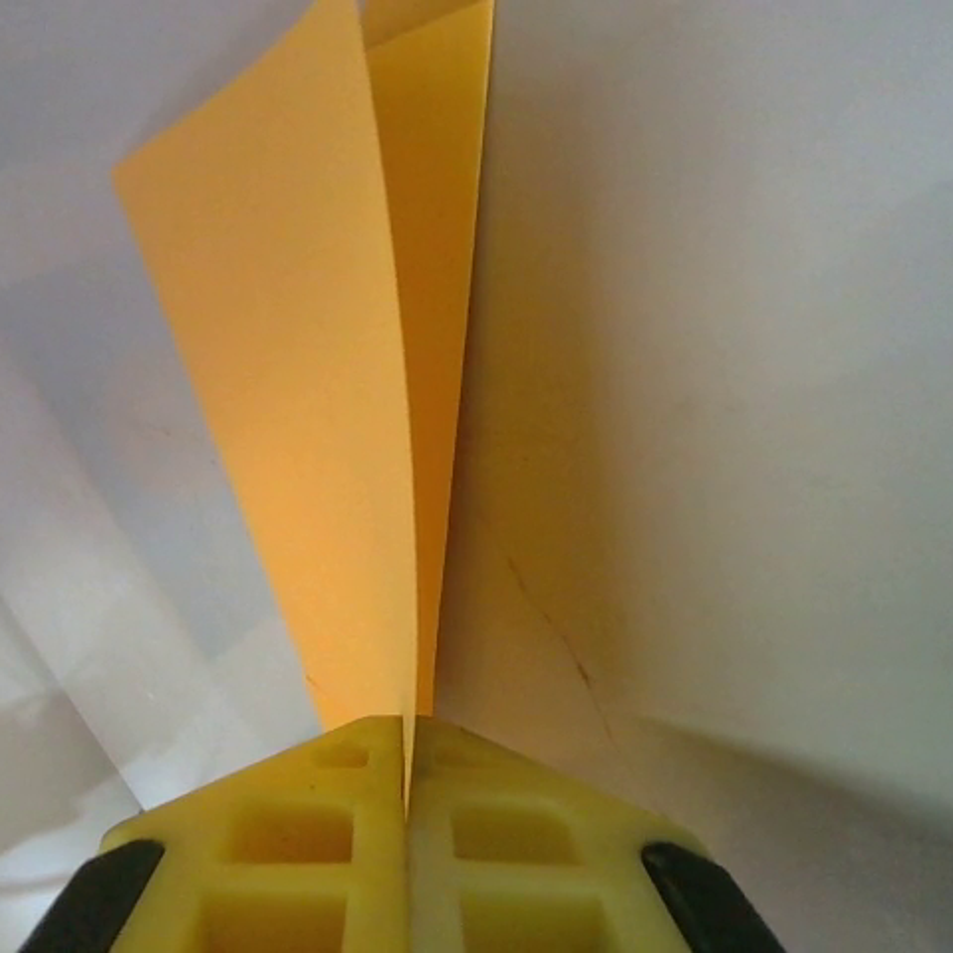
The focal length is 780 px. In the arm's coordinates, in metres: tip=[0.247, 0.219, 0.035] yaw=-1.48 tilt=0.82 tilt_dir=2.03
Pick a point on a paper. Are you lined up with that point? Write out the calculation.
Paper: at (302, 213)
Where the gripper would land if lowered vertically: (530, 639)
Offset right in the image ≈ -0.041 m
Offset up in the image ≈ 0.049 m
Image right, in the arm's axes = (cos(yaw), sin(yaw)) = (cos(-1.48), sin(-1.48)) = (0.091, -0.996)
Image up, in the arm's axes = (-sin(yaw), cos(yaw)) = (0.996, 0.091)
Move = offset right · image right + offset up · image up = -0.041 · (0.091, -0.996) + 0.049 · (0.996, 0.091) = (0.045, 0.045) m
Goal = tip + move = (0.247, 0.219) + (0.045, 0.045) = (0.292, 0.264) m
Length of the move = √(0.045² + 0.045²) = 0.064 m
Lined up (within 0.02 m)? 0.064 ≥ 0.02, so no
